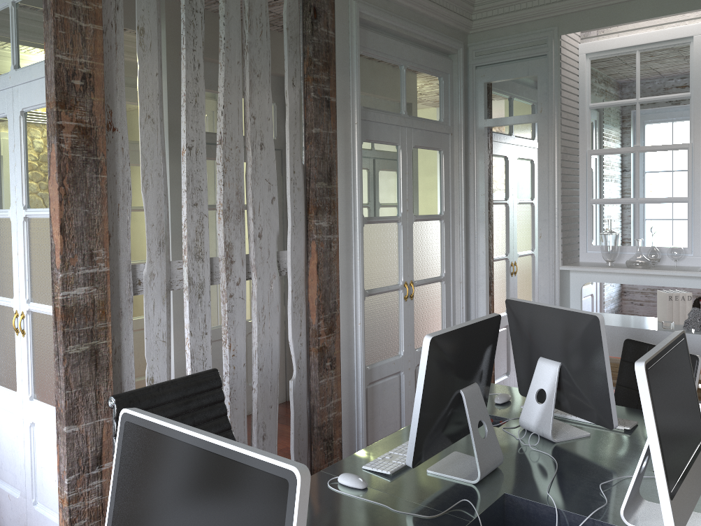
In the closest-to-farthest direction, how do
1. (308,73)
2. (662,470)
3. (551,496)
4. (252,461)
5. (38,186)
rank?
(252,461) → (662,470) → (551,496) → (38,186) → (308,73)

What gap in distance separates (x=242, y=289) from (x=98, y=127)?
0.94m

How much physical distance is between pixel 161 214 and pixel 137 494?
4.74ft

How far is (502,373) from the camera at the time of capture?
195 inches

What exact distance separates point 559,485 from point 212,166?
4.34 metres

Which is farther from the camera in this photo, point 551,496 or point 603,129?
point 603,129

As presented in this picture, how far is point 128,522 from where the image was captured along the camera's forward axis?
1.17 m

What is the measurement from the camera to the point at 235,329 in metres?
2.75

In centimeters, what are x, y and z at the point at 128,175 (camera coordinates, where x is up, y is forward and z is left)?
(33, 230, 83)

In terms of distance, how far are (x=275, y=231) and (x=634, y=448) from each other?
1721 mm

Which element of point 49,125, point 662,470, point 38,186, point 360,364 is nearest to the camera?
point 662,470

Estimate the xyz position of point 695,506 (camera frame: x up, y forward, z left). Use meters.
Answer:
(-0.63, 1.65, -0.90)

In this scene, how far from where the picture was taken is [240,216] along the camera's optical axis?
2738 mm

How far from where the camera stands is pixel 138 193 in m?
7.20

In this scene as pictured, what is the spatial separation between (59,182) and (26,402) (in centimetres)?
137

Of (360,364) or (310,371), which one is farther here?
(360,364)

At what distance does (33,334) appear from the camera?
288 centimetres

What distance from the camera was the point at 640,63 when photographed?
3.86 meters

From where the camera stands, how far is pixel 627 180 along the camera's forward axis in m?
3.98

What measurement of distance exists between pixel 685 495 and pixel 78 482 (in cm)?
188

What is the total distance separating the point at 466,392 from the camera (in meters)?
2.01

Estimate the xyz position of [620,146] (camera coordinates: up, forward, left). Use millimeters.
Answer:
(757, 3991, -1757)

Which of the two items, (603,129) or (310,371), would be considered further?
(603,129)
